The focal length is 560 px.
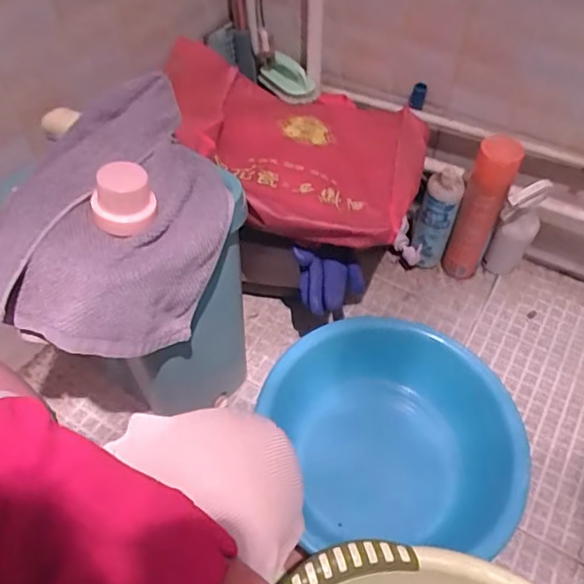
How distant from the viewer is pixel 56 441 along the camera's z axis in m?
0.29

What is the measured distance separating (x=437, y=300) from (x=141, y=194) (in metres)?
0.62

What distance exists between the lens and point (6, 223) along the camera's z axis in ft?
1.80

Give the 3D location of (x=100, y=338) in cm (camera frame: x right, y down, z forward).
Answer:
(-18.5, 4.5, 53.8)

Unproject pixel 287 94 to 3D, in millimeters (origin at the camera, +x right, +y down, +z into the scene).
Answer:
(-8, -324, 918)

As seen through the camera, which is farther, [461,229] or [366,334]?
[461,229]

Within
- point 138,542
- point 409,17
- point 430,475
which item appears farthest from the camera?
point 409,17

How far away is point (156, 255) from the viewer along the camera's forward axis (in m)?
0.54

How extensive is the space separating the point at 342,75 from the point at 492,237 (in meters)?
0.40

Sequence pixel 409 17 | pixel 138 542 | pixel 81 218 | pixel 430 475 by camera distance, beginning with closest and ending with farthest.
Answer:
pixel 138 542, pixel 81 218, pixel 430 475, pixel 409 17

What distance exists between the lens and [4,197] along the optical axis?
1.933ft

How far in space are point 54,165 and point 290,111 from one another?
441mm

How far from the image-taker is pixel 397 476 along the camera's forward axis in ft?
2.51

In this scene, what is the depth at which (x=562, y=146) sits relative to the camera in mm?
849

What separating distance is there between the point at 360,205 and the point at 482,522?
1.424ft

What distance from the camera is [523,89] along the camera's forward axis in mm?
822

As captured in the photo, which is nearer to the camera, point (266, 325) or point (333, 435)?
point (333, 435)

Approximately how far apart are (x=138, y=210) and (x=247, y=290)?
451mm

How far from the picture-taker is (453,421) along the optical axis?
759mm

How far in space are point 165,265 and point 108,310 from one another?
0.224ft

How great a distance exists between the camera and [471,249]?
954 mm

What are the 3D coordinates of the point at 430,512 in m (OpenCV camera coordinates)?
(0.182, 0.289, 0.730)

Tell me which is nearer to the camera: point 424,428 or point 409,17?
point 424,428
